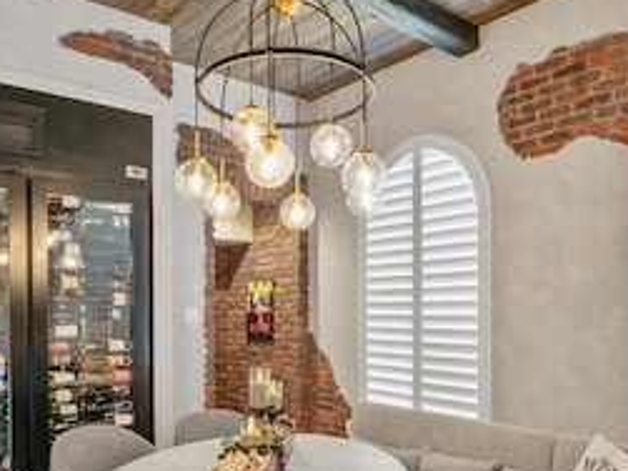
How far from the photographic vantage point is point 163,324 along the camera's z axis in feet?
12.1

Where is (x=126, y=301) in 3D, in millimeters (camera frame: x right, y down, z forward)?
(-1222, 449, 3604)

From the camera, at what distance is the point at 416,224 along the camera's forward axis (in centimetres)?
426

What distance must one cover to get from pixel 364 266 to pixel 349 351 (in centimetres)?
70

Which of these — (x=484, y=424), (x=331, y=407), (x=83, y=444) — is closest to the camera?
(x=83, y=444)

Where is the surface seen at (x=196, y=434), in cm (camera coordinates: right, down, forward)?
(-62, 104, 285)

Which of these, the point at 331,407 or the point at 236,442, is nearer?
the point at 236,442

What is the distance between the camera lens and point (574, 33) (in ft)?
11.9

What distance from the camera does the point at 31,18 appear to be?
134 inches

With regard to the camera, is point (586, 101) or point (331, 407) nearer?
point (586, 101)

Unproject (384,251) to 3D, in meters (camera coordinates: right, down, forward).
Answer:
(0.48, 0.17, 4.45)

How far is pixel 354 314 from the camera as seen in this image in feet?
15.2

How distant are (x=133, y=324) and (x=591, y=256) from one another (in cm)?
269

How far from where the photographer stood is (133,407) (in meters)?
3.49

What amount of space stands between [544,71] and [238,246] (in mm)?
3208

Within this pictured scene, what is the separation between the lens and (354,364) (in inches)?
181

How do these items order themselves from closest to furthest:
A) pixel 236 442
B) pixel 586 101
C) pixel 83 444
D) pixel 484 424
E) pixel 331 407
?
pixel 236 442, pixel 83 444, pixel 484 424, pixel 586 101, pixel 331 407

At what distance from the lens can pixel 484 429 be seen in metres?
2.92

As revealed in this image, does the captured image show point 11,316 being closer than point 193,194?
No

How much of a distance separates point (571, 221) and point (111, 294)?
9.03 feet

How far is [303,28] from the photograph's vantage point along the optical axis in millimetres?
4153

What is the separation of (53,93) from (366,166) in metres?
2.12

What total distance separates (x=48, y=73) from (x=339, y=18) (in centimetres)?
179
